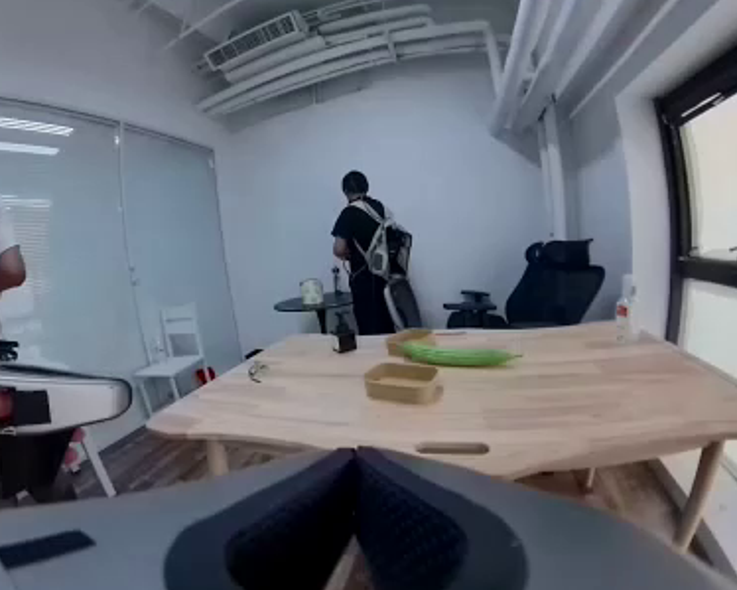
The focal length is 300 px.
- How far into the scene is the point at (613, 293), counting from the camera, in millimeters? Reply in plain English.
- Seen from the camera, the point at (613, 293) lies at a depth of 1475 millimeters.
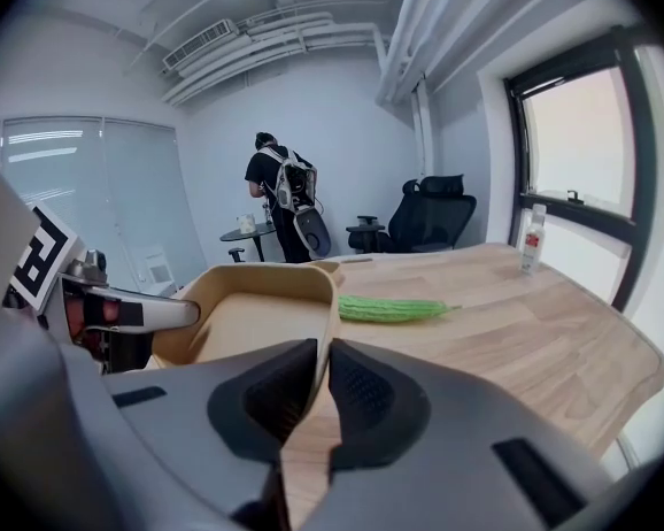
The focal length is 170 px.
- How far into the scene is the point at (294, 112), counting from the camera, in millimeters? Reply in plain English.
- Seen from the camera, the point at (294, 112) lies at a depth of 1566 millimeters.
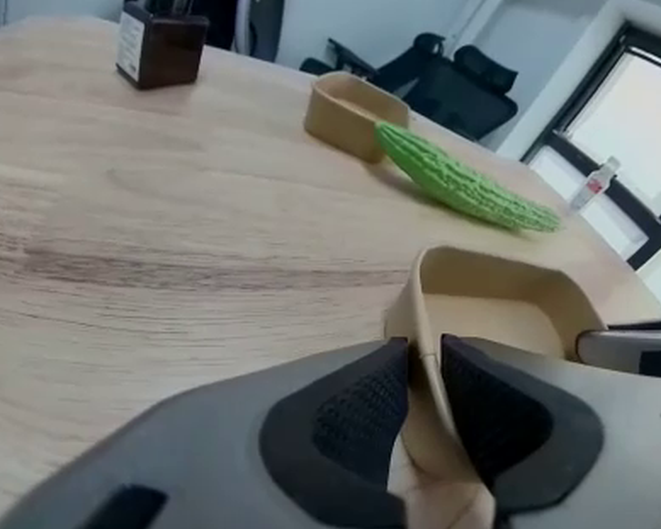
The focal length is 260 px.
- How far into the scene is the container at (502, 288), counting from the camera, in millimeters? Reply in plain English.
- Seen from the camera, the container at (502, 288) lies at a depth of 139 millimeters.
